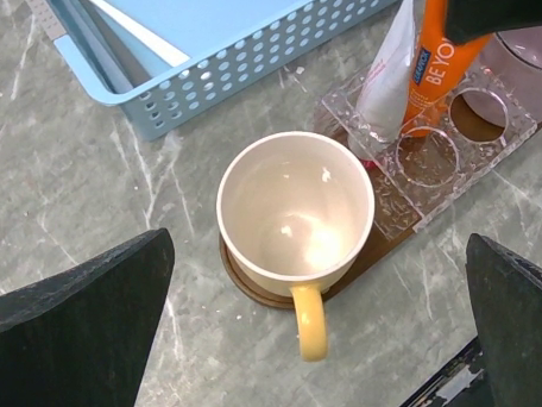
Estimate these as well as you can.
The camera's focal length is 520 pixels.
camera-to-light-blue basket at (335, 2) distance	39.3 cm
the light-blue basket at (335, 2) sideways correction	right 0.1 cm
the white toothbrush at (112, 12) offset left or right of the fingertips	left 18.3 cm
approach-axis distance from the fingertips to the white toothbrush at (112, 12)	29.2 cm
